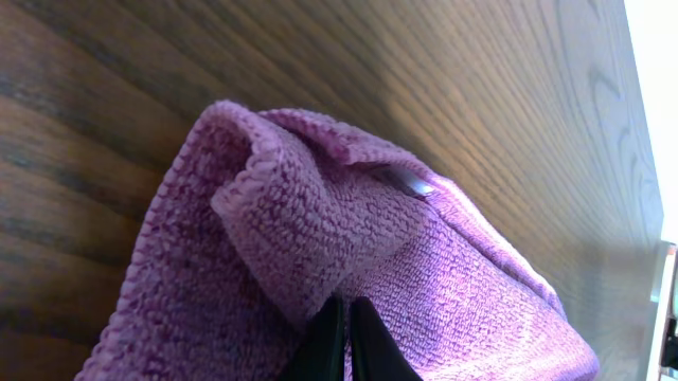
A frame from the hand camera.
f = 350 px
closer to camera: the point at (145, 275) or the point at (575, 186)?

The point at (145, 275)

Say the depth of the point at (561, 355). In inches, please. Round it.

8 inches

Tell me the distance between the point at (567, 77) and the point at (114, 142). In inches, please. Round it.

10 inches

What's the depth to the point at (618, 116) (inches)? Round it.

13 inches

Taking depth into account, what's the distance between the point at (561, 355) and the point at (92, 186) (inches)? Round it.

10 inches

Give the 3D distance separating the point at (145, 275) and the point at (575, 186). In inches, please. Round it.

12 inches

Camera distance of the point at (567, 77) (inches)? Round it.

9 inches

